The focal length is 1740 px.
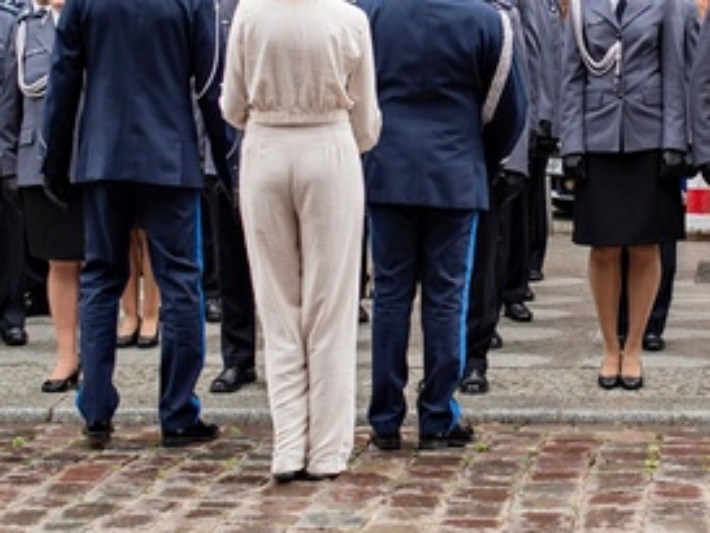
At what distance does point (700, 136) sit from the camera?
8029 mm

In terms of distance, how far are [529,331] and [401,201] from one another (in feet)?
9.65

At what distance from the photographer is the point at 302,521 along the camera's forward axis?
6124 millimetres

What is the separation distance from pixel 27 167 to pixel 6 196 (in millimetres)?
938

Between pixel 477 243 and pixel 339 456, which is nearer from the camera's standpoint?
pixel 339 456

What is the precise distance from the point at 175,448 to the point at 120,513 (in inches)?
39.5

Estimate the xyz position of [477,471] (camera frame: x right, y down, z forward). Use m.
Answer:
(0.47, 0.79, 6.75)

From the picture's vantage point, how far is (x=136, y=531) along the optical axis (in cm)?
609

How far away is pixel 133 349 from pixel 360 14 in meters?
3.21

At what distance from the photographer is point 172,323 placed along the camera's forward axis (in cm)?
724

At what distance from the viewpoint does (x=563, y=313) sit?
1025 cm

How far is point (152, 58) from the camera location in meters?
7.09

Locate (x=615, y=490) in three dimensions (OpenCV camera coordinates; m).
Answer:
(0.95, 0.82, 6.39)

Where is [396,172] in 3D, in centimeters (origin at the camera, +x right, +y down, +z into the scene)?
(17, -37, 695)

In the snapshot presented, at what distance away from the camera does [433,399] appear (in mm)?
7081

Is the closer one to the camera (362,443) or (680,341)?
(362,443)

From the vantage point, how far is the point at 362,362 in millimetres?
8873

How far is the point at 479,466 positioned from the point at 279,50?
5.85 feet

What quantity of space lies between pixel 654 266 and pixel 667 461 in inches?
60.6

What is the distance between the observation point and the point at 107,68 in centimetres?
709

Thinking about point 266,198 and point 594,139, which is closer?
point 266,198
